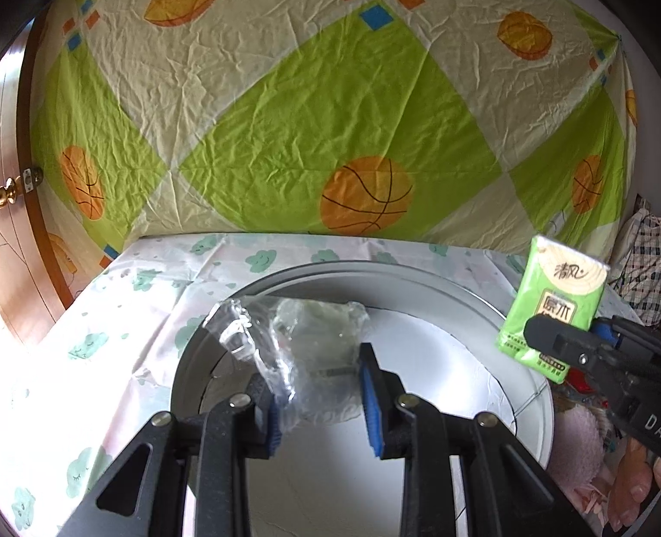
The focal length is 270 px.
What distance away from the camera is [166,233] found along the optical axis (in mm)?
430

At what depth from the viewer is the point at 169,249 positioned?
404mm

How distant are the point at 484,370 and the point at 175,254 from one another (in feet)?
1.53

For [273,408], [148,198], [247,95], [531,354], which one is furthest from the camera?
[148,198]

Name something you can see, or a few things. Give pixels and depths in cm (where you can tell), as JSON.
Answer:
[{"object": "pink towel", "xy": [578, 447]}, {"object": "tissue pack", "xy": [556, 309]}, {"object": "round white tin", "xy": [496, 317], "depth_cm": 20.4}, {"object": "patterned sheet", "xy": [332, 119], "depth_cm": 32.6}, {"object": "crumpled clear plastic packet", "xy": [298, 348]}]

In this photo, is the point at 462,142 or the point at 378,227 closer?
the point at 462,142

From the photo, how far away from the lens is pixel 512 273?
15.95 inches

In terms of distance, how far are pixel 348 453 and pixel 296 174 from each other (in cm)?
35.4

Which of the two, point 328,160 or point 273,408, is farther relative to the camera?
point 328,160

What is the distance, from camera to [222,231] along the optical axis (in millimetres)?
434

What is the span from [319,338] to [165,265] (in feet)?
1.19

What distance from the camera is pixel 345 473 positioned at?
0.461 feet

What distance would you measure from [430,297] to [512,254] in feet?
1.18

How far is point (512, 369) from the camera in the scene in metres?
0.18

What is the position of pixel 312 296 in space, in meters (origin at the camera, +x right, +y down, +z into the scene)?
(-0.019, 0.028, 0.266)

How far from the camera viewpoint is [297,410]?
0.273ft

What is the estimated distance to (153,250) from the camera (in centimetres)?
39.9

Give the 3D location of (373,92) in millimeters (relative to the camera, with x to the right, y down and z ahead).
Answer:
(61, -245, 304)
